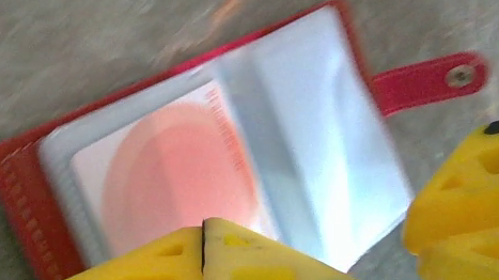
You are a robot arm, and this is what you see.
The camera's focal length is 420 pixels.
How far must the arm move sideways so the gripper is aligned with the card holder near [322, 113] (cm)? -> 4.4 to the right
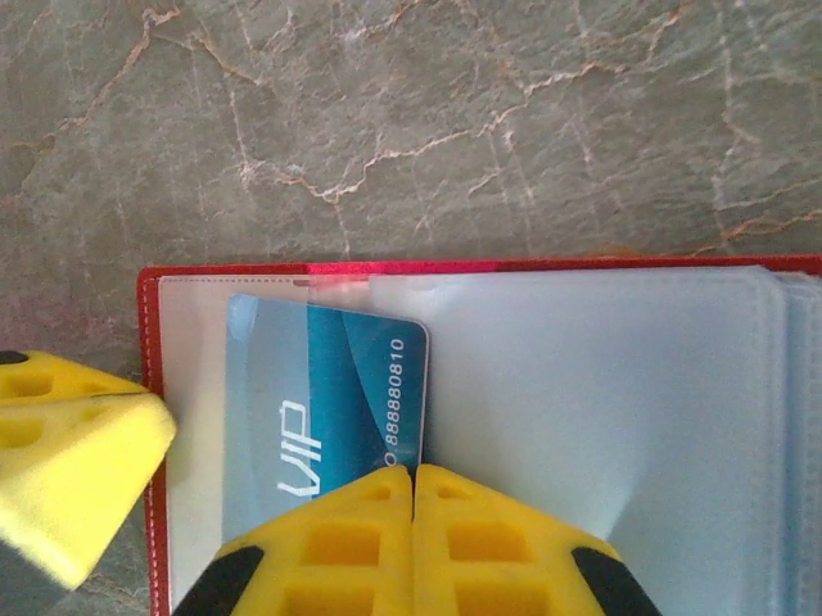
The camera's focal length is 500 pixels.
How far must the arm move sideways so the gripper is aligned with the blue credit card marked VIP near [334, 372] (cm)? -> 1.7 to the left
